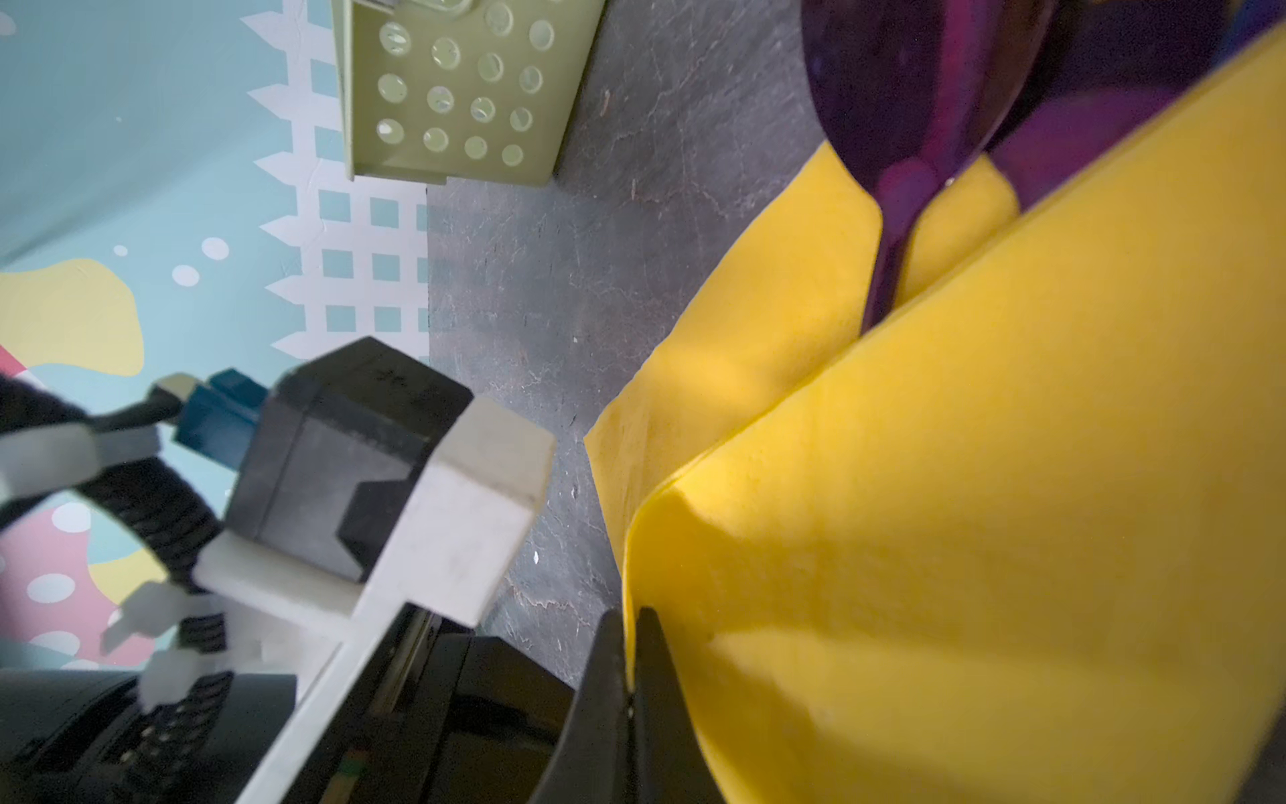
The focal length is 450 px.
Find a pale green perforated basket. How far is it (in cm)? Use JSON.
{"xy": [457, 74], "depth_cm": 15.9}
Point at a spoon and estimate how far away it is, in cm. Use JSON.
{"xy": [917, 68], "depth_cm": 7.9}
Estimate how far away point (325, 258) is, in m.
0.52
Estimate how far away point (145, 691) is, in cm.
8.6
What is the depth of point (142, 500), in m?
0.07
